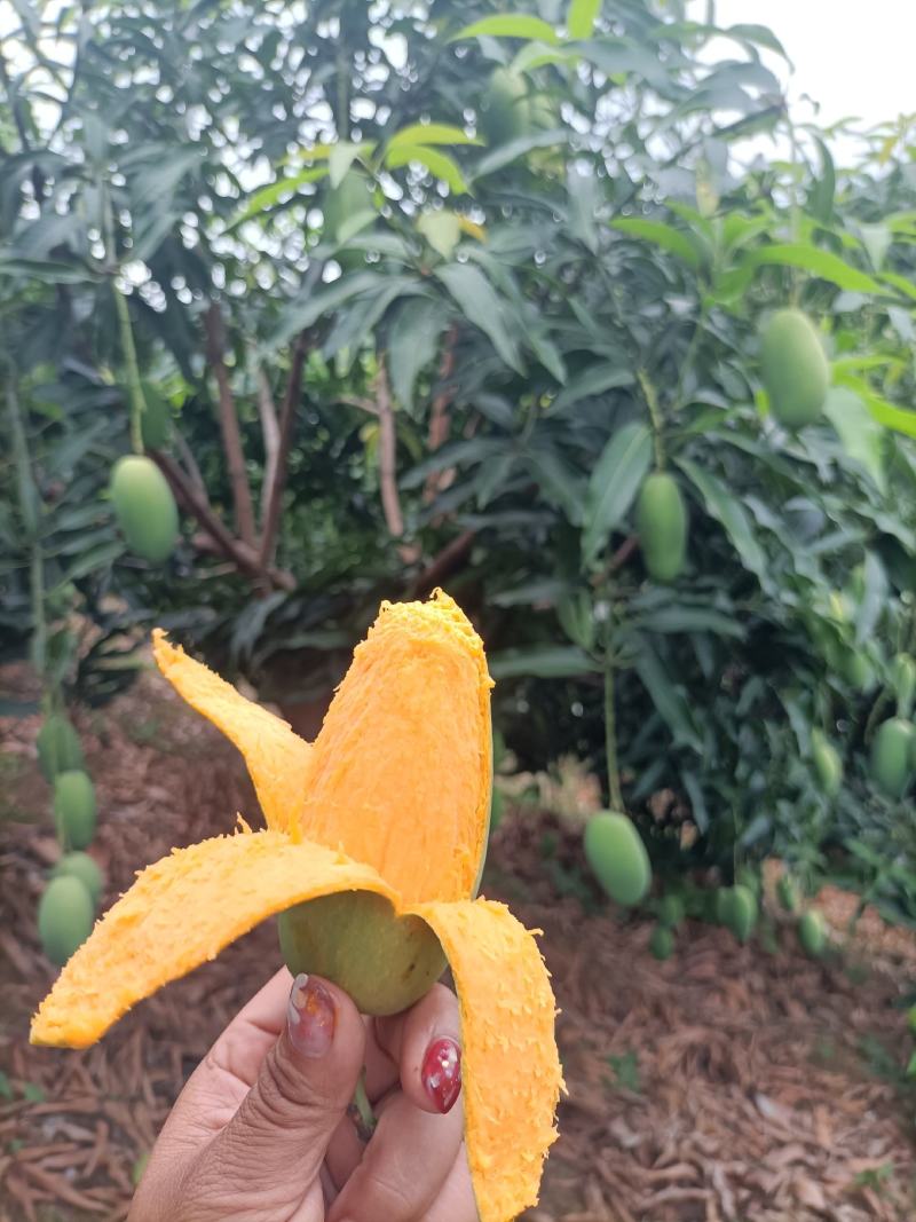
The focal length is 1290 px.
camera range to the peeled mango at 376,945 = 36.7 cm
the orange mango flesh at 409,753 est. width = 5.2 cm
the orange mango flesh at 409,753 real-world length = 8.6 cm
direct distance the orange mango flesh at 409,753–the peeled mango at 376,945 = 5.5 cm
